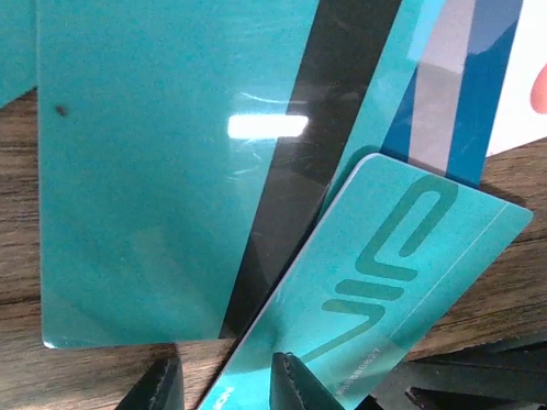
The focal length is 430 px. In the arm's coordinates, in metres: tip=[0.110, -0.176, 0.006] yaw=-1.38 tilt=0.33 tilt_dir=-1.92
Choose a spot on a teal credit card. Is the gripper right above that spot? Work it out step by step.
Teal credit card: at (404, 237)
Going straight down, the gripper lands at: (223, 369)
Offset right in the picture ≈ 0.039 m
Offset up in the picture ≈ 0.029 m
Picture right, in the arm's axes = (cos(yaw), sin(yaw)) = (cos(-1.38), sin(-1.38)) = (0.190, -0.982)
Picture up, in the arm's axes = (-sin(yaw), cos(yaw)) = (0.982, 0.190)
Move = offset right × picture right + offset up × picture up = 0.039 × (0.190, -0.982) + 0.029 × (0.982, 0.190) = (0.036, -0.033) m
Goal = tip + move = (0.110, -0.176) + (0.036, -0.033) = (0.146, -0.209) m
Distance to move = √(0.036² + (-0.033)²) = 0.049 m
Lined up (within 0.02 m)? 0.049 ≥ 0.02, so no
